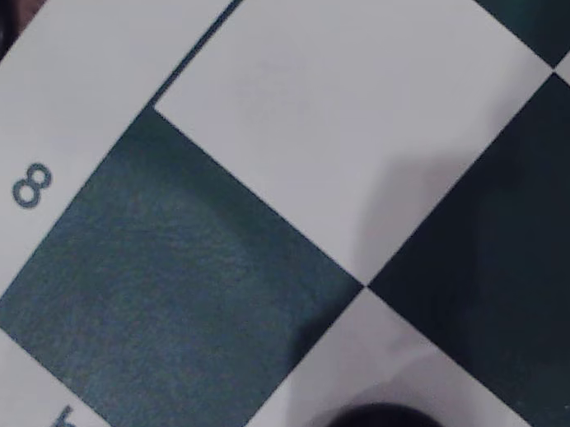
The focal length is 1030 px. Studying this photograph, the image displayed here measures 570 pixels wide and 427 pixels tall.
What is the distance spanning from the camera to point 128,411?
0.135m

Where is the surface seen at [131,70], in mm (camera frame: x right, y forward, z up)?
(-21, 135, 20)

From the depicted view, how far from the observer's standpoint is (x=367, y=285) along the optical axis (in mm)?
133

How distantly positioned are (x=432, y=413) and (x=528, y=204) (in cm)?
3.1

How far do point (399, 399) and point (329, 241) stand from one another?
0.023m

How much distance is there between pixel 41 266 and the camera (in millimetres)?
136

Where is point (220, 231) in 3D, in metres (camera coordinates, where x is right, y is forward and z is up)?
(-0.009, 0.134, -0.002)

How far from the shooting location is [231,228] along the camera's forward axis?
0.439ft

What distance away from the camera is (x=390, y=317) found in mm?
133

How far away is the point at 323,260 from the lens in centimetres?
13.3

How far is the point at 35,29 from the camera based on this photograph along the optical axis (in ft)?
0.445

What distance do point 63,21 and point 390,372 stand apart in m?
0.066

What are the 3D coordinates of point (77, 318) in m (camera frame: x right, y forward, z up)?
(-0.028, 0.136, -0.014)

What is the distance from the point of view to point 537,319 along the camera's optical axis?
0.131m

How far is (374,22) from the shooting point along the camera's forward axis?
0.131m

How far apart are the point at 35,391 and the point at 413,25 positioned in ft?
0.234

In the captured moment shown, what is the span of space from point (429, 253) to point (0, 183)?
60 millimetres

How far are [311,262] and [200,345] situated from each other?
0.019 m
